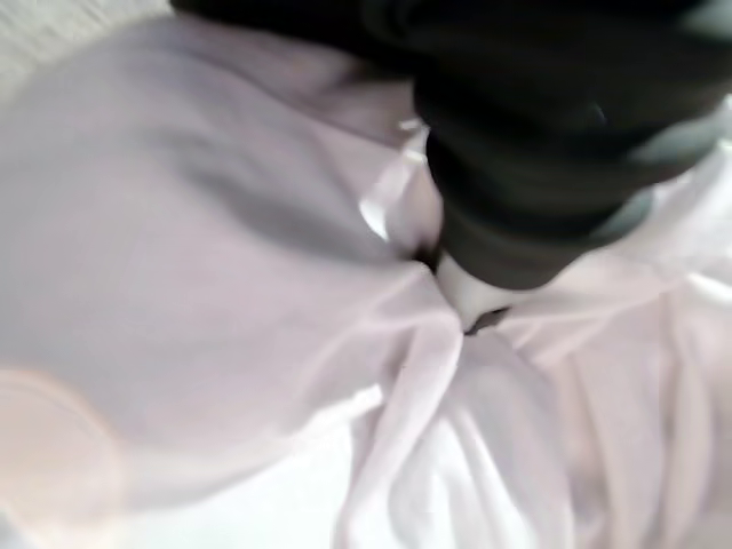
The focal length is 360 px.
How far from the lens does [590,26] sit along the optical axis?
2.47 inches

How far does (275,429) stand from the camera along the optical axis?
11.0 centimetres

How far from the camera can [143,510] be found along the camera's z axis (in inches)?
4.27

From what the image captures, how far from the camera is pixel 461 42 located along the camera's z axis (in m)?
0.066

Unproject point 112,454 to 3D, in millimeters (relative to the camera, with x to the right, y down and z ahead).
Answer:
(-91, 56, 125)

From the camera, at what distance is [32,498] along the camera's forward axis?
0.426 ft

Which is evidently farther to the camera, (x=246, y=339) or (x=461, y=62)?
(x=246, y=339)

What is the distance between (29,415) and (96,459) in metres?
0.031

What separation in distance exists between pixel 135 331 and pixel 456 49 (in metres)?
0.121

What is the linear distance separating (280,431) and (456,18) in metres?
0.111

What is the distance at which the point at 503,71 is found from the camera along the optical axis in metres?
0.079

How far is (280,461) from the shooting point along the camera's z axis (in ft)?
0.371

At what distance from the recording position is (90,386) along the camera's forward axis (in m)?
0.127

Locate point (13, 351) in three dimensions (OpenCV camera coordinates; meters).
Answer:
(-0.104, 0.017, 0.103)

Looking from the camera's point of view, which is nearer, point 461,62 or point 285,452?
point 461,62

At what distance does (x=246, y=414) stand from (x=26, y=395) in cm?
6.6

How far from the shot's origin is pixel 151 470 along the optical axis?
107 millimetres

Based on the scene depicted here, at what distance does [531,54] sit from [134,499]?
0.524 ft

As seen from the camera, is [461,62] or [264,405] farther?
[264,405]

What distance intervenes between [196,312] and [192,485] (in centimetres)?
5.3

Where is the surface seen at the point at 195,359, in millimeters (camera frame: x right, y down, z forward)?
(-54, 20, 108)
